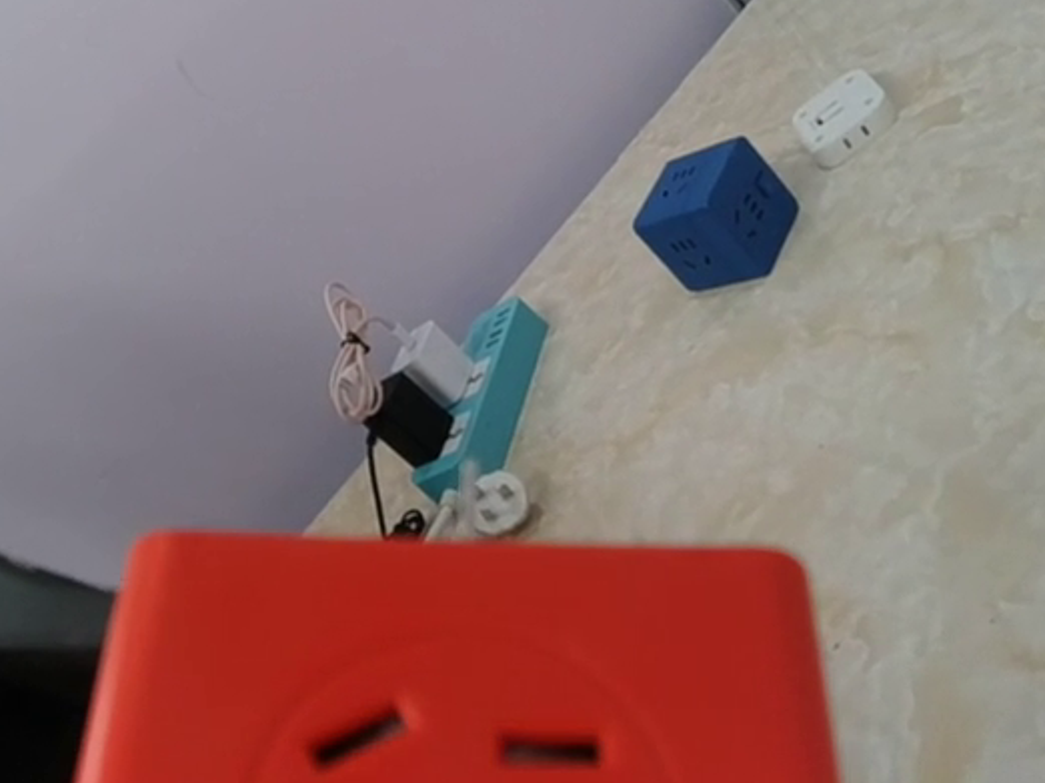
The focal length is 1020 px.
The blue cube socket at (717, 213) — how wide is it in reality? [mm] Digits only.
81
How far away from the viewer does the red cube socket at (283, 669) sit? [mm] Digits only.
76
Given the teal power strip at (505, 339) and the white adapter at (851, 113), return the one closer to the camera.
white adapter
